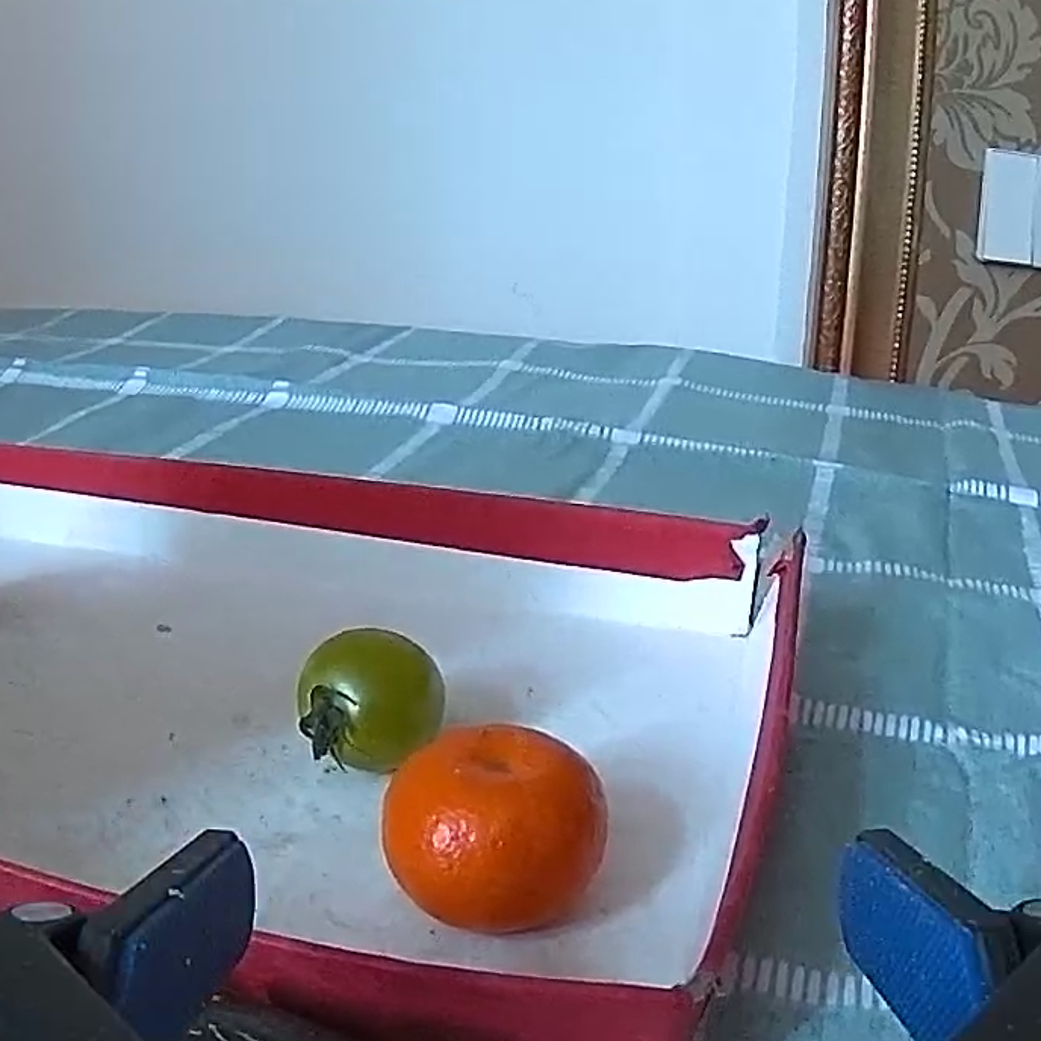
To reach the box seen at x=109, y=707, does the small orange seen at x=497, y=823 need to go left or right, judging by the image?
Left.
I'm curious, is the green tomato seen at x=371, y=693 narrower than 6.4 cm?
Yes.
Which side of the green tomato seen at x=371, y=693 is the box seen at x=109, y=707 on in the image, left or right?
Left.
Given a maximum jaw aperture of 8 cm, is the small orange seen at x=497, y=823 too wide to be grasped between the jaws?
No.
